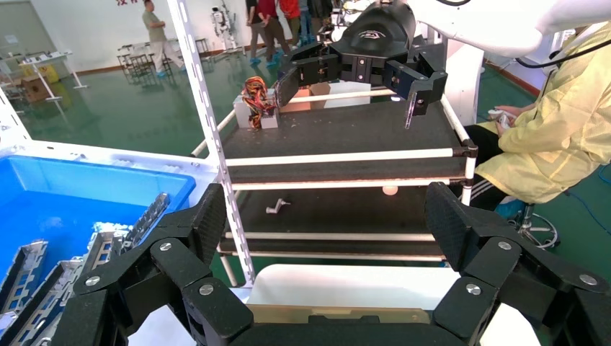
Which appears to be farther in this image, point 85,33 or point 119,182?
point 85,33

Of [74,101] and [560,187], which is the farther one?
[74,101]

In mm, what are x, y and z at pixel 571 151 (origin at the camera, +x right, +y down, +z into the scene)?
(1013, -96, 1188)

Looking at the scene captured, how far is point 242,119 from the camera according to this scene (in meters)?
1.61

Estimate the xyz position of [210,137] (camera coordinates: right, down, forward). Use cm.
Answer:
(-19.5, -8.0, 63.6)

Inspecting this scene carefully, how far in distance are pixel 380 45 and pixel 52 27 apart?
751.8 centimetres

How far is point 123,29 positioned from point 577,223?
7.00m

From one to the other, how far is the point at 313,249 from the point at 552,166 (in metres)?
1.01

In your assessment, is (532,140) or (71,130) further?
(71,130)

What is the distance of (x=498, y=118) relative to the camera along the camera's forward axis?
1.71 meters

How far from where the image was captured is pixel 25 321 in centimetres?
36.9

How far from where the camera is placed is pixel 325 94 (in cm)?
188.4

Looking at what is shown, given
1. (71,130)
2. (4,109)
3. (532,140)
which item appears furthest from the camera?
(71,130)

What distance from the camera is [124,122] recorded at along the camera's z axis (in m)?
4.14

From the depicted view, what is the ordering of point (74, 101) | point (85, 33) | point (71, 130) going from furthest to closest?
point (85, 33)
point (74, 101)
point (71, 130)

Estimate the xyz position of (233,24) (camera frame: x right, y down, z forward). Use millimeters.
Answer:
(-1424, -2960, 6075)

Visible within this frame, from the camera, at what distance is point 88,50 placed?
586.1 cm

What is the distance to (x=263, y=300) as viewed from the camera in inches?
28.40

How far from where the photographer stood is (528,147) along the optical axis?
49.17 inches

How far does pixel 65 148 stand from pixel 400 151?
94.6 centimetres

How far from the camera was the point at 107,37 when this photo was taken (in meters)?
5.78

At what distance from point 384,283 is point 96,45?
23.319 ft

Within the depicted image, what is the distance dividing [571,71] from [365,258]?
3.313 ft
